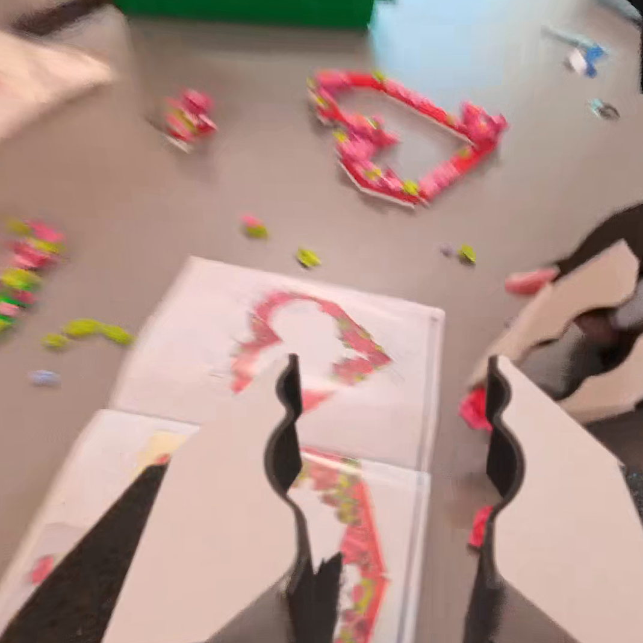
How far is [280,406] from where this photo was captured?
109mm

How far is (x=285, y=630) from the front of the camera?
6.6cm

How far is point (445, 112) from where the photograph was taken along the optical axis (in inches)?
19.23

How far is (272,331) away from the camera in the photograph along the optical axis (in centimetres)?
30.6

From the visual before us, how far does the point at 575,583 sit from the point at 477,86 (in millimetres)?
591

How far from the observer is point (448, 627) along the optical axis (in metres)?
0.20

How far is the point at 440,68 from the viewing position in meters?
0.58

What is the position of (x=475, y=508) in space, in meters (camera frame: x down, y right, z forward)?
(0.099, 0.082, 0.235)

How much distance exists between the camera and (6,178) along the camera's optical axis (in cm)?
38.8

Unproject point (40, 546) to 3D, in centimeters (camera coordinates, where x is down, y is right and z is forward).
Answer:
(9.8, -11.8, 21.3)

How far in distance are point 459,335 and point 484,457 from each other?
9.0 cm

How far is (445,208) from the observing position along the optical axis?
0.41 m

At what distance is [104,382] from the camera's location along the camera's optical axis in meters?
0.28

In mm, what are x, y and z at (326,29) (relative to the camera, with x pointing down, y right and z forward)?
(-314, 15, 610)
